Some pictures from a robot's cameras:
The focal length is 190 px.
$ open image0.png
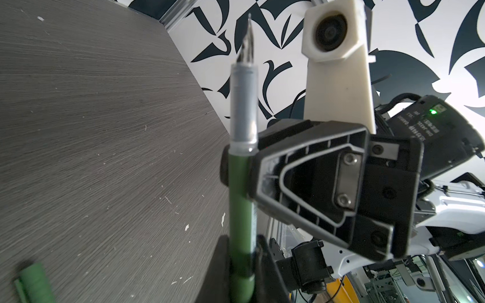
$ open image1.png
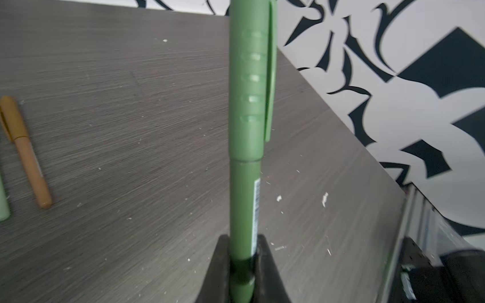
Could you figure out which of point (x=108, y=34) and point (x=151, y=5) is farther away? point (x=151, y=5)
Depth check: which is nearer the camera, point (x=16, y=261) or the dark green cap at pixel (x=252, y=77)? dark green cap at pixel (x=252, y=77)
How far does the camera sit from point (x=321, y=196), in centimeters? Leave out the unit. 38.8
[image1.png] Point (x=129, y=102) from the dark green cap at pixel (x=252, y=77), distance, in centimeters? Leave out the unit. 30.7
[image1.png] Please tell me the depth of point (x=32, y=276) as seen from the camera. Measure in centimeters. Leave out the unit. 17.6
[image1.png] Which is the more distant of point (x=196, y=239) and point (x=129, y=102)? point (x=129, y=102)
